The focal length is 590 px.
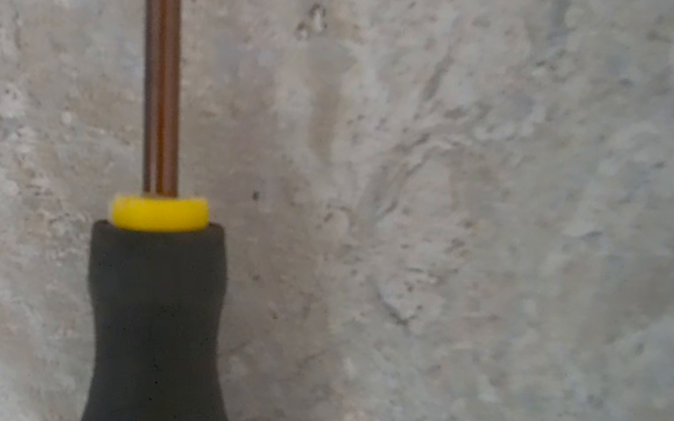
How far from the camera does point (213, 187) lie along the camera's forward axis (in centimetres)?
9.2

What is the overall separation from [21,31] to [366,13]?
0.052m

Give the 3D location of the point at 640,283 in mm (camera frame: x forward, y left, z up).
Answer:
(110, -43, -10)

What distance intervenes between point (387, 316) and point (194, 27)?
0.172 feet

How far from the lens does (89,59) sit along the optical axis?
83 millimetres

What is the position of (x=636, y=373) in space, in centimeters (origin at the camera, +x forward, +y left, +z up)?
(11.3, -4.4, -2.3)

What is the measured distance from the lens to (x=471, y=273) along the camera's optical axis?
0.341 feet

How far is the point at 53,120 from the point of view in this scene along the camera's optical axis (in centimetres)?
8.4

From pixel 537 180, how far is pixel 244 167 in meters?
0.044

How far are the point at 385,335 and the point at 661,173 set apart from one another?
0.046 m

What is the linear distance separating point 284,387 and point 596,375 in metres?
0.049

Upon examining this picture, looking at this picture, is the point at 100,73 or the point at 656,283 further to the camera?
the point at 656,283

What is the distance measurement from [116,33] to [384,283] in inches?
2.20

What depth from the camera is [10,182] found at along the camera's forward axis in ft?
0.276

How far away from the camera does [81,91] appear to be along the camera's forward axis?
0.084 meters

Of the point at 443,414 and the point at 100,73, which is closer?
the point at 100,73

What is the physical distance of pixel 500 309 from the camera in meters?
0.106

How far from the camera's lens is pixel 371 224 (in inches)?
3.88

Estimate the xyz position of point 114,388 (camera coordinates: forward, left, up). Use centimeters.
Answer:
(7.2, 2.9, -2.2)

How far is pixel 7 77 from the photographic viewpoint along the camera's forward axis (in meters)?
0.081
